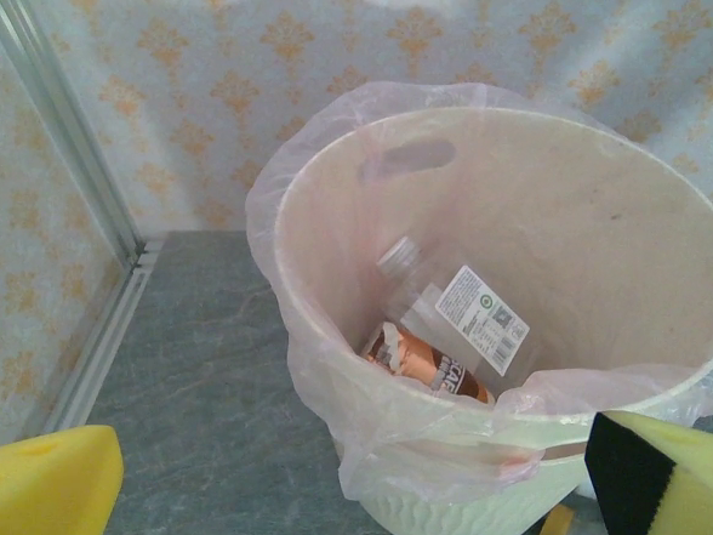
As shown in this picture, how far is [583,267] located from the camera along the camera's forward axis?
1.298 feet

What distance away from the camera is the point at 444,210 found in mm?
429

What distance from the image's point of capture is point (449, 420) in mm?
204

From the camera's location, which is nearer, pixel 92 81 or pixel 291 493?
pixel 291 493

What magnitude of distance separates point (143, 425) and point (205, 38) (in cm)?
43.6

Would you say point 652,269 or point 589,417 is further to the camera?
point 652,269

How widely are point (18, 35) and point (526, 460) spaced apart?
0.625 metres

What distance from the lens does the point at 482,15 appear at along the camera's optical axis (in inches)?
19.92

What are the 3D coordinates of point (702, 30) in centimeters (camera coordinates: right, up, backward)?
(37.2, 25.4, -51.3)

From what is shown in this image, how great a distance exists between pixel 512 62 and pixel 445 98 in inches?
9.20

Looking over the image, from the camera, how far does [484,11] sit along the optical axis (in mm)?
504

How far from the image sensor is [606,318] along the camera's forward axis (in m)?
0.382

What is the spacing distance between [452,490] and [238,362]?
0.392 m

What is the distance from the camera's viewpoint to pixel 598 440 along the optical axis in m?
0.091

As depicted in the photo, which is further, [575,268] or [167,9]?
[167,9]

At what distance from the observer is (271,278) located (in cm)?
25.8

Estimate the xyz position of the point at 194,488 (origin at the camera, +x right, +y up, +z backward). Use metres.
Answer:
(-0.160, -0.218, -0.468)
